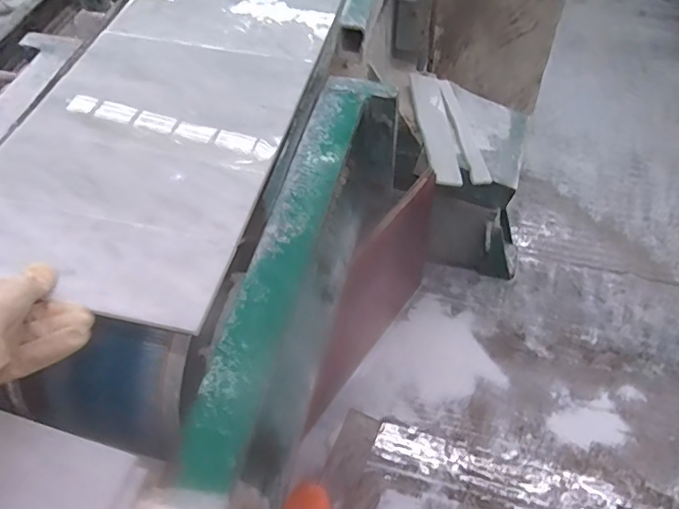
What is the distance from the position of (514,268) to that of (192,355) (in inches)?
41.27

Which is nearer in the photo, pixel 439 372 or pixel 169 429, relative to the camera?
pixel 169 429

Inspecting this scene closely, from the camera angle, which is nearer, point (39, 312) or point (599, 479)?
point (39, 312)

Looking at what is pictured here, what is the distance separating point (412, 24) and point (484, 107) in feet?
0.820

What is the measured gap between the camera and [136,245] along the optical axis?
539mm

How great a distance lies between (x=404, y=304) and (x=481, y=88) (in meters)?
0.656

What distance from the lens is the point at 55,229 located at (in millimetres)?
546

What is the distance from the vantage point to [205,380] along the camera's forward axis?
0.489m

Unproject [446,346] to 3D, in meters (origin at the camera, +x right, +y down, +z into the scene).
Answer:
(0.260, 0.222, 1.272)

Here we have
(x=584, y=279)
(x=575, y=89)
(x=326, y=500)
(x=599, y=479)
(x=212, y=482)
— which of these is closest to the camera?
(x=212, y=482)

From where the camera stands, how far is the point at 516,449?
1.131 m

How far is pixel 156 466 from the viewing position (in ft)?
1.565

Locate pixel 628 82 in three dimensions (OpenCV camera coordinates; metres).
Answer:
(1.017, -0.604, 1.813)

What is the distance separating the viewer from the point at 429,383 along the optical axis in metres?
1.225

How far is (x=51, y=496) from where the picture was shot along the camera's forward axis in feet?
1.494

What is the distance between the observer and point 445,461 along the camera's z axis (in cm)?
112.3

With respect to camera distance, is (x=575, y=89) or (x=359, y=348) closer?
(x=359, y=348)

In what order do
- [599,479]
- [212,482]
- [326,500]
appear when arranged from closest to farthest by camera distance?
[212,482] → [326,500] → [599,479]

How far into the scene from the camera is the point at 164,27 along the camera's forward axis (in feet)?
2.577

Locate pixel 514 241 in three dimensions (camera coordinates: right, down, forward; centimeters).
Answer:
(48.3, -3.6, 143.7)

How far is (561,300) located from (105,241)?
1.141m

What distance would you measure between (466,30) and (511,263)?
0.598 m

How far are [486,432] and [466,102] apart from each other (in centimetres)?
75.0
